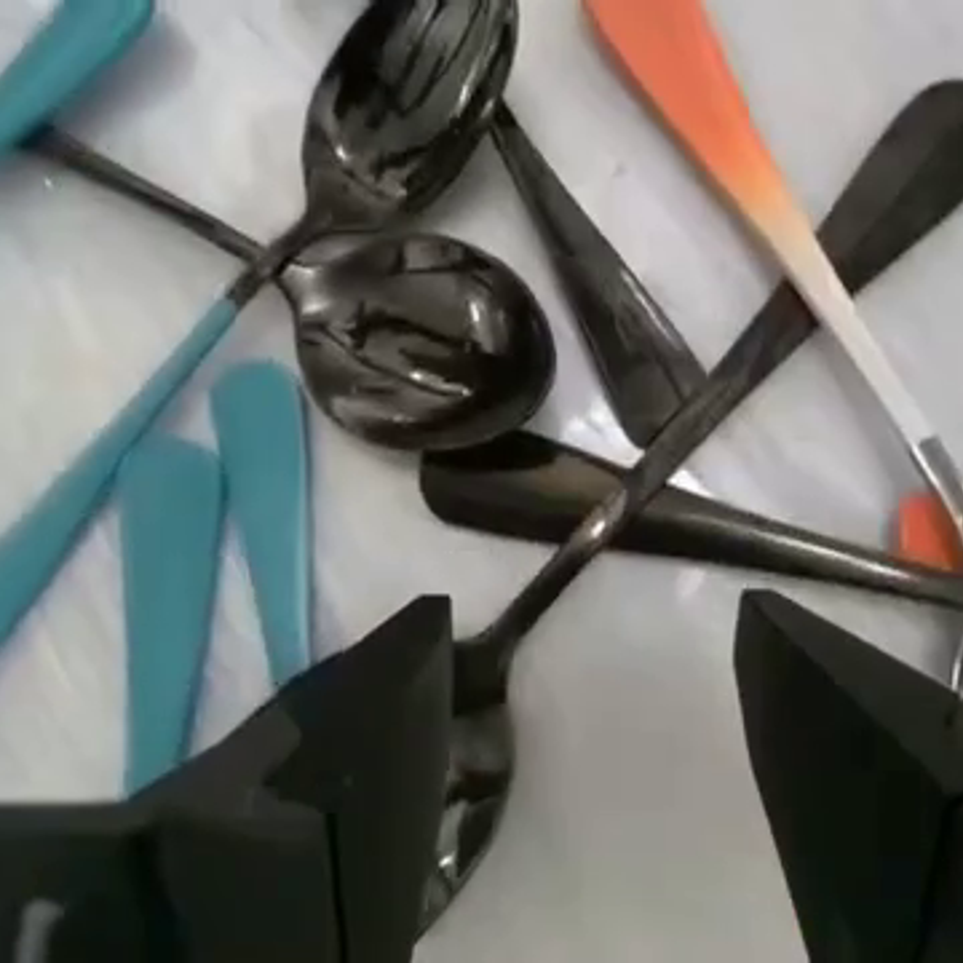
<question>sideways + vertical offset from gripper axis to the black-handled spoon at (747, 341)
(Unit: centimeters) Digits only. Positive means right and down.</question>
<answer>[3.4, -2.5]</answer>
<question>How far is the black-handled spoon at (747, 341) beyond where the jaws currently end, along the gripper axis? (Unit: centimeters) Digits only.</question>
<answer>6.2</answer>
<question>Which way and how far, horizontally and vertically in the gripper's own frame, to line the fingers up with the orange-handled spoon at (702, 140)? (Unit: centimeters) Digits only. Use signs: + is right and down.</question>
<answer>[2.8, -5.9]</answer>
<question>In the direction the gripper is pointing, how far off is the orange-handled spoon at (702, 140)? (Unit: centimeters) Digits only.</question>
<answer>8.3</answer>
